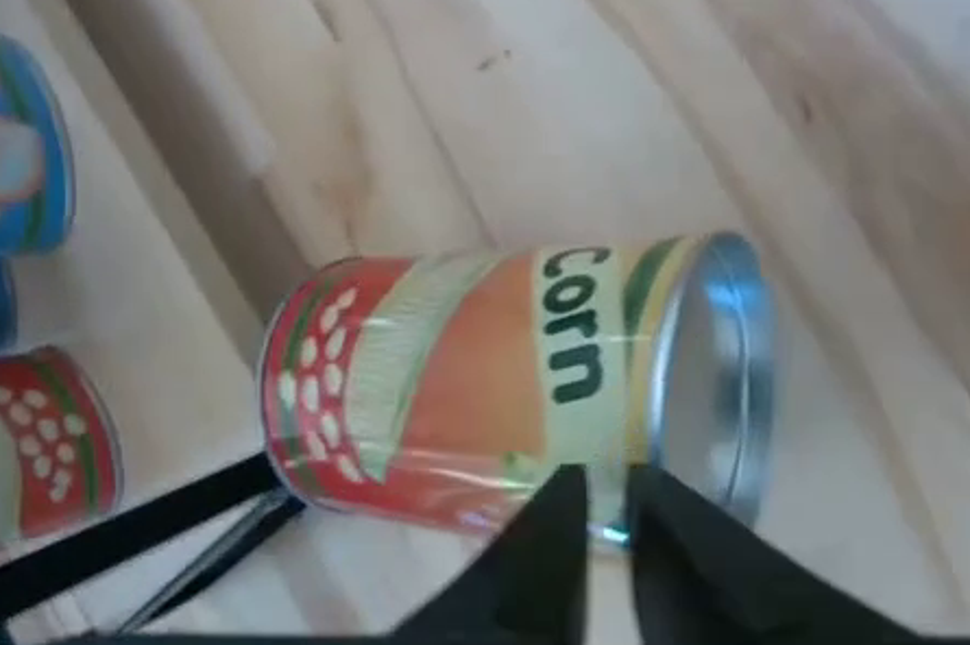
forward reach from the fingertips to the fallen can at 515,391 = 1 centimetre
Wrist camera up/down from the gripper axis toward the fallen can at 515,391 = up
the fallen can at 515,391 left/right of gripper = left
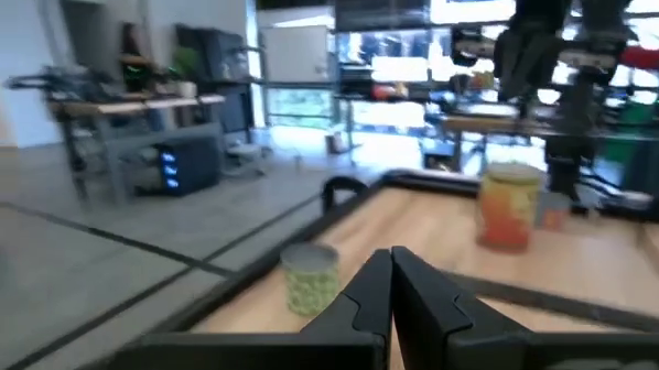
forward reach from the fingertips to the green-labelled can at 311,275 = 23 centimetres
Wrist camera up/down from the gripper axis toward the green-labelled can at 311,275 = down
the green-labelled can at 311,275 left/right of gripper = left
